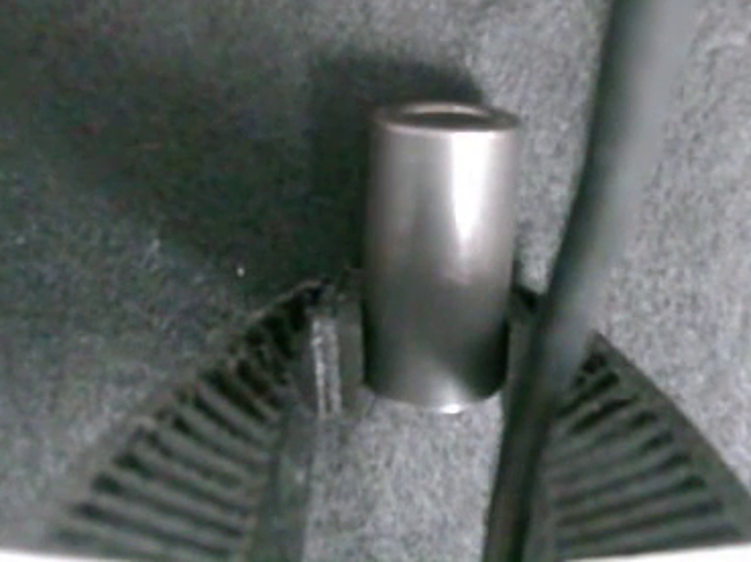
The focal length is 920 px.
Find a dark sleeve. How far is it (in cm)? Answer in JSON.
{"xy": [434, 255], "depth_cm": 12.8}
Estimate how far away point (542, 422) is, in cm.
10.8
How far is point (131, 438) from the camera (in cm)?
9.6
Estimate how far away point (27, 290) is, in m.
0.180
